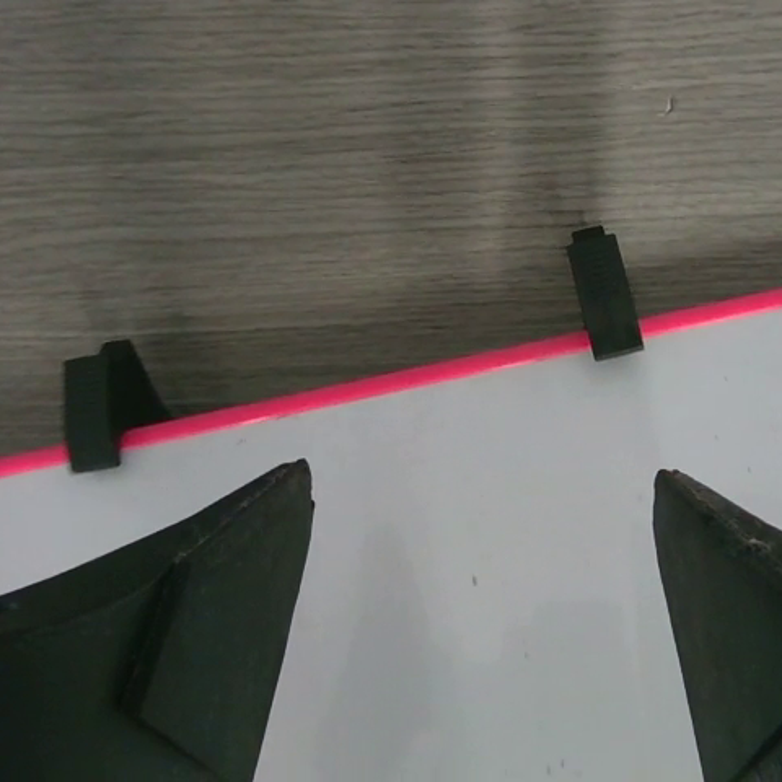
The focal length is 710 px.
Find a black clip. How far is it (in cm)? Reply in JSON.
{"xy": [595, 253], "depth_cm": 17.8}
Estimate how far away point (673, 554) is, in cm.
13.1
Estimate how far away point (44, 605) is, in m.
0.074
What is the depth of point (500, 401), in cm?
18.7
